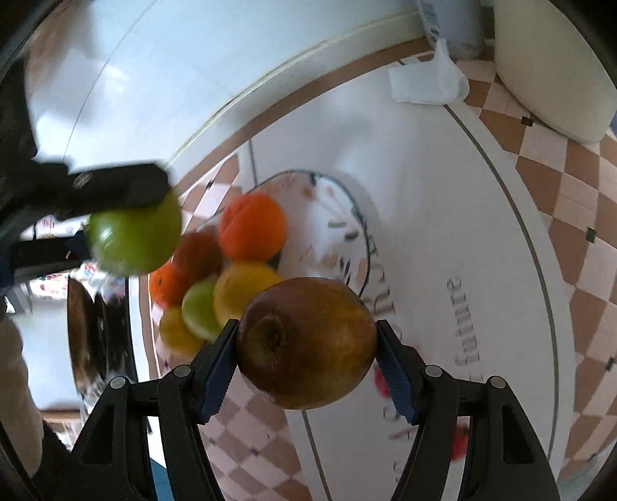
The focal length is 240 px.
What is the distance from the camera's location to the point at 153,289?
0.245 m

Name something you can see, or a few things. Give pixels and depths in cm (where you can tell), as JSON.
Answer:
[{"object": "dark round pan", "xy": [83, 332]}, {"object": "tablecloth", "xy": [444, 216], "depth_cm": 16.4}, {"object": "brown apple", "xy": [307, 343], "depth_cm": 8.2}, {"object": "green apple", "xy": [135, 239], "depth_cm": 9.0}]

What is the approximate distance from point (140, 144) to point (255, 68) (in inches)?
8.28

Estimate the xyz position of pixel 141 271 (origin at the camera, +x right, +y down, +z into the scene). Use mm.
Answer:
(-87, 5, 104)

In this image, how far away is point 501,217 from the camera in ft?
0.453

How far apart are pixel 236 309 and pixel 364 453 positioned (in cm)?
17.1

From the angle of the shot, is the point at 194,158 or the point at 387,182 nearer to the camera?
the point at 387,182

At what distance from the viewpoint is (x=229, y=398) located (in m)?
0.240

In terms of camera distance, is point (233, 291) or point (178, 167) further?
point (178, 167)

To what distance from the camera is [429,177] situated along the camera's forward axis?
0.173m

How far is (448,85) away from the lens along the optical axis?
5.90 inches

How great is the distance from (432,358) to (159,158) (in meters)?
0.453

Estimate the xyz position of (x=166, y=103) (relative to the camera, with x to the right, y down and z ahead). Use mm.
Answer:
(-193, -218, 230)

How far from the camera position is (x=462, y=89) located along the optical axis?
0.471ft

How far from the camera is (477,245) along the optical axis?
0.481 feet

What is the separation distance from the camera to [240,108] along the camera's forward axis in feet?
0.903

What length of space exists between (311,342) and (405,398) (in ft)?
0.129

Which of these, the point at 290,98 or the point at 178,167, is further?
the point at 178,167
